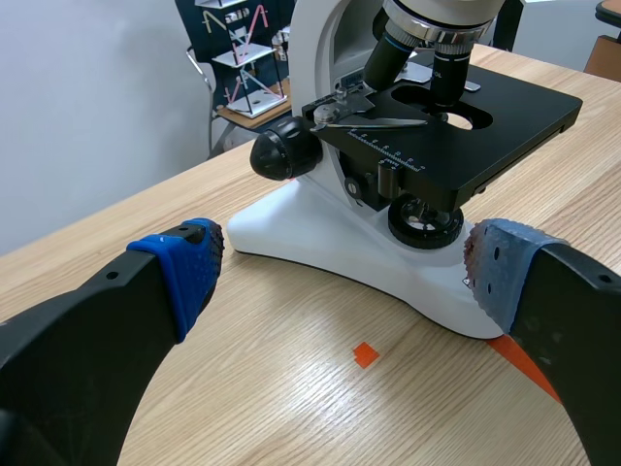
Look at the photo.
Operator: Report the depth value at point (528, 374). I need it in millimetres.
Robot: 315 mm
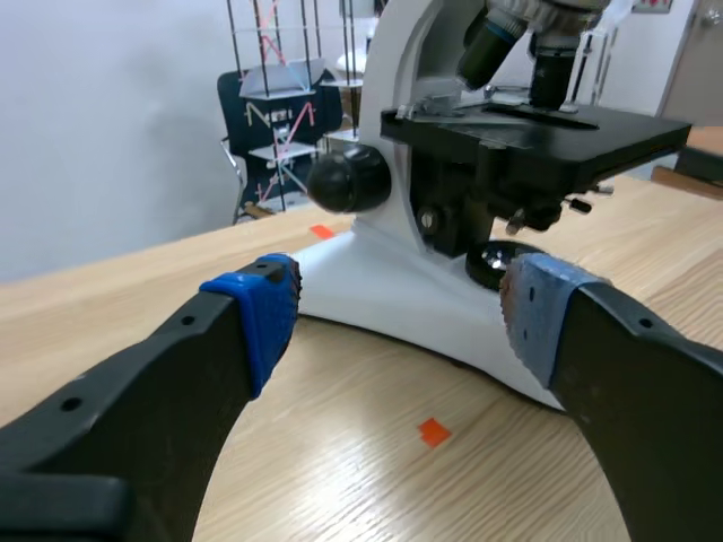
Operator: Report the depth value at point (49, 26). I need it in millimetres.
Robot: 959 mm
